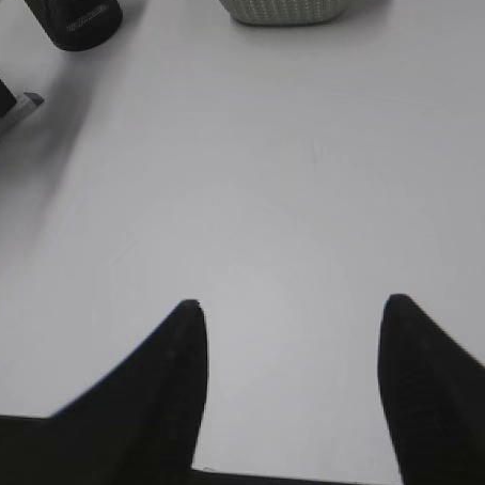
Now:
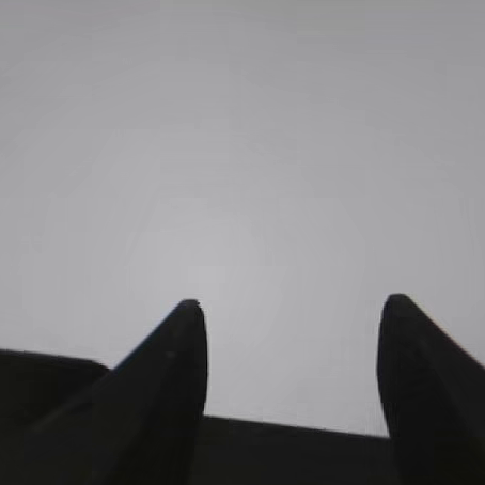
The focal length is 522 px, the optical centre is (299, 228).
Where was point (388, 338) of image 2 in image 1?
on the gripper
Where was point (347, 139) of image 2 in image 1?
[353, 192]
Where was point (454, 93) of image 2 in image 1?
[453, 138]
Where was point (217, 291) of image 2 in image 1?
[238, 351]
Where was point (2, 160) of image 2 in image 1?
[32, 241]
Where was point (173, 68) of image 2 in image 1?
[185, 139]
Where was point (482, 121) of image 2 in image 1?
[483, 162]
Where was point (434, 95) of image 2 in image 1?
[434, 142]
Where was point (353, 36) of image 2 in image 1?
[351, 93]
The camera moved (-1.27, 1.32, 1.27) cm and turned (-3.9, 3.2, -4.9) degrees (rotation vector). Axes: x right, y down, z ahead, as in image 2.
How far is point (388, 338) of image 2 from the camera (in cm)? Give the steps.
Match in image 1: it moves with the camera, so can't triangulate
Depth ≈ 11.0 cm
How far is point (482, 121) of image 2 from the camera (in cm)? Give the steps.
Match in image 1: (483, 162)
Lens distortion: small
Corrected for the turn = (483, 162) rotated by (3.9, -3.2, 4.9) degrees = (459, 142)
Shift in x = 459 − 482 = -23 px
Pixels from centre = 459 − 299 = 160 px
Depth = (focal length × move right − pixels from centre × move ahead) / shift = (522 × (-1.27) − 160 × 1.27) / (-23) = (-662.94 − 203.2) / (-23) = -866.14 / (-23) = 37.7 cm
